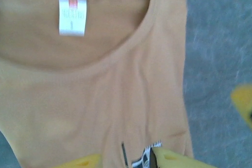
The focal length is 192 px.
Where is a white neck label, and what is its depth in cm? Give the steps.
Location: (72, 15)
Opposite edges: (58, 16), (86, 16)
Size in pixels = 86 - 58 = 28 px
Actual size ≈ 2.7 cm
Depth = focal length × actual size / size in pixels = 192 × 2.7 / 28 = 18.5 cm
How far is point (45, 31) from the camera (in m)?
0.199
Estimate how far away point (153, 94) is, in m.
0.240
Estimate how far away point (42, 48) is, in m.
0.197
